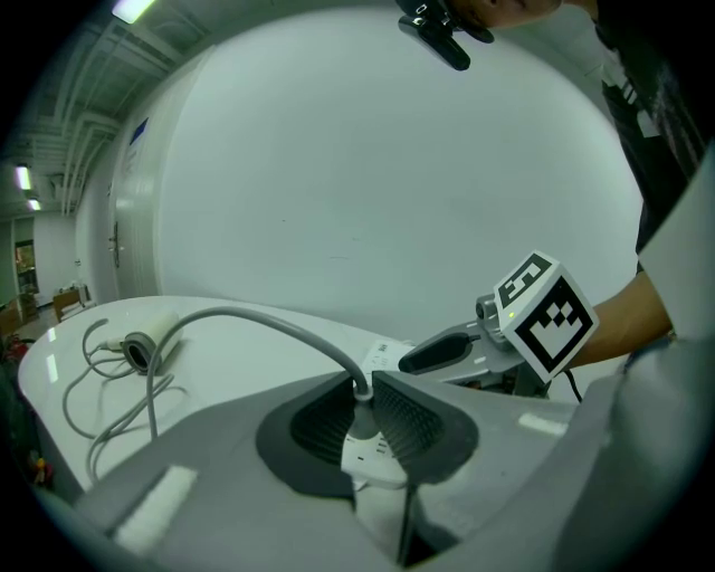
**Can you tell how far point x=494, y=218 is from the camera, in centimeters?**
Around 37.3 centimeters

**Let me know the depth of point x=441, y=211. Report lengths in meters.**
Around 0.382 meters

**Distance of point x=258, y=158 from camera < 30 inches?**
Yes

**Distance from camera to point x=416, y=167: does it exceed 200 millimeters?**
Yes

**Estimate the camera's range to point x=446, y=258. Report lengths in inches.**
Around 16.0 inches

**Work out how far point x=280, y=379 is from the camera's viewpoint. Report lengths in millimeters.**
Around 217 millimeters

